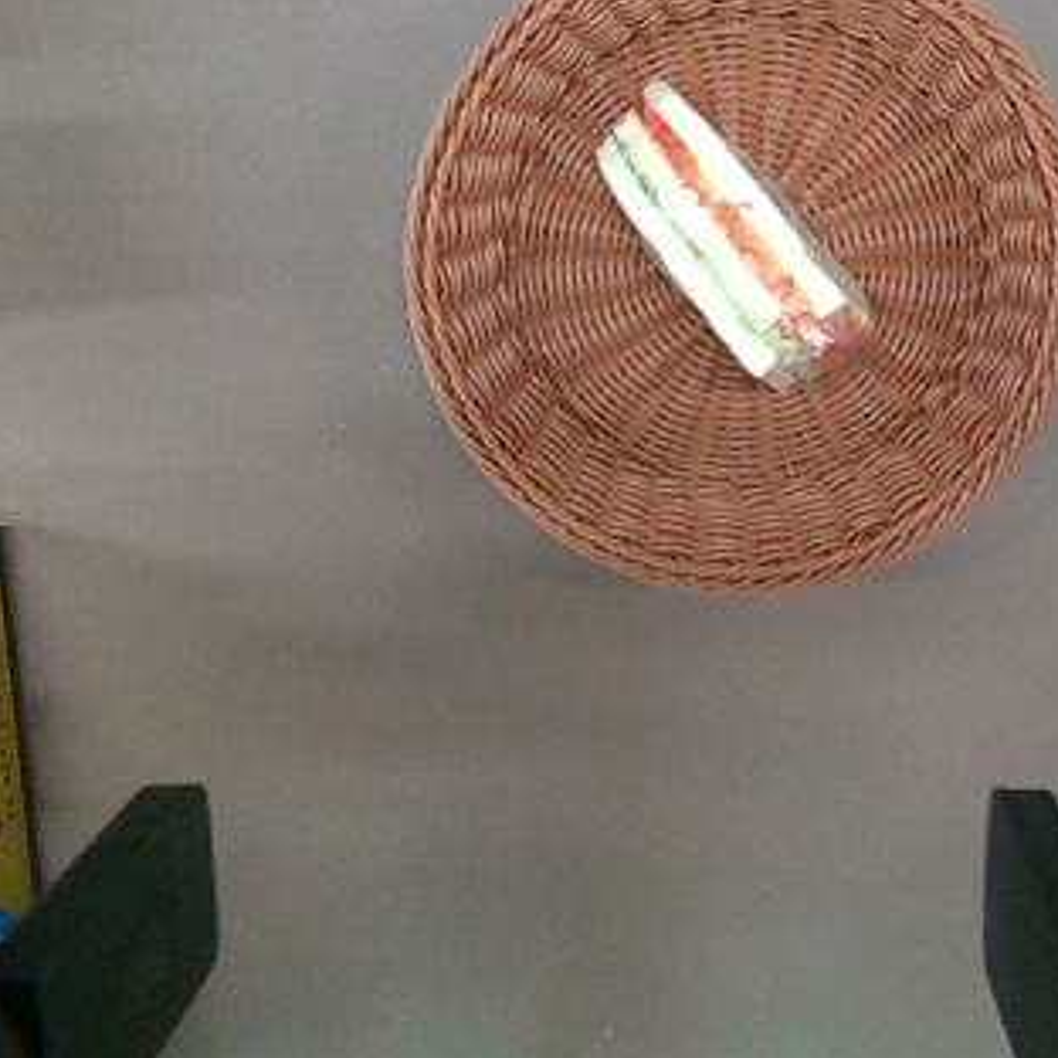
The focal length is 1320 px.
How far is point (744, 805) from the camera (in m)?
0.68
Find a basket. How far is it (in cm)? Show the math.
Position in the image: (530, 371)
Opposite edges: (505, 495), (989, 10)
Size in the image = √((989 − 505)² + (495 − 10)²) = 685 px
Real size ≈ 29.4 cm
Distance from the camera = focal length × real size / size in the image = 1320 × 29.4 / 685 = 56.7 cm
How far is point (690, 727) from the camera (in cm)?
67.1
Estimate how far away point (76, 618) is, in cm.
66.0
